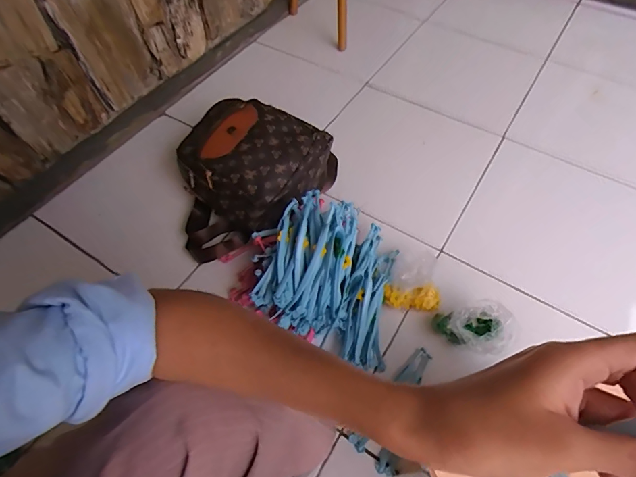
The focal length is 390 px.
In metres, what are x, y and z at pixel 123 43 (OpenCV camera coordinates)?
(-0.429, -0.430, 0.852)

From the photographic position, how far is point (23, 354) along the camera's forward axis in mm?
199

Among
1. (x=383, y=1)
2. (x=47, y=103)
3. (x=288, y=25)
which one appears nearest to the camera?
(x=47, y=103)

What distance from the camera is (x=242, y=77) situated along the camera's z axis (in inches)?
41.35

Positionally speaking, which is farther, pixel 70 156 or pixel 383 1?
pixel 383 1

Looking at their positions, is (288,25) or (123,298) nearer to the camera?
(123,298)

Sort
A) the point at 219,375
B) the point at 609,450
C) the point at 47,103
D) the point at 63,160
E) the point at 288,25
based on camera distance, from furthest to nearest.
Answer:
the point at 288,25, the point at 63,160, the point at 47,103, the point at 219,375, the point at 609,450

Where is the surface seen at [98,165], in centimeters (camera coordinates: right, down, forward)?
(-50.2, -16.7, 88.0)

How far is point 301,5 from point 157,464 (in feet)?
4.286

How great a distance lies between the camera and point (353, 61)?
1118 millimetres

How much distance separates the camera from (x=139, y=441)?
0.853 feet

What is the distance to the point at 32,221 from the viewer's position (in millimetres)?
799

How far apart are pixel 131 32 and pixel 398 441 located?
97.5cm

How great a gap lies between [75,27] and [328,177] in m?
0.567

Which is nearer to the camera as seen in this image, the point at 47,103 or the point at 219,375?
the point at 219,375

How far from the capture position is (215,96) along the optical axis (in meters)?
1.027

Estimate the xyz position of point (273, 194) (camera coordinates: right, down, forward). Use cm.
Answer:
(-8.3, -8.3, 72.1)

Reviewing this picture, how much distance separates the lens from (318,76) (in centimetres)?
111.5

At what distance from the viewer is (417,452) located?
0.564 feet

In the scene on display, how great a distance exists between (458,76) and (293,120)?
2.150ft

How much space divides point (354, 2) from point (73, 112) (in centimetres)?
117.7

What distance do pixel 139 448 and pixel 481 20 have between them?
1400mm

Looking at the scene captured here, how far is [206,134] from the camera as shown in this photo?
0.772m
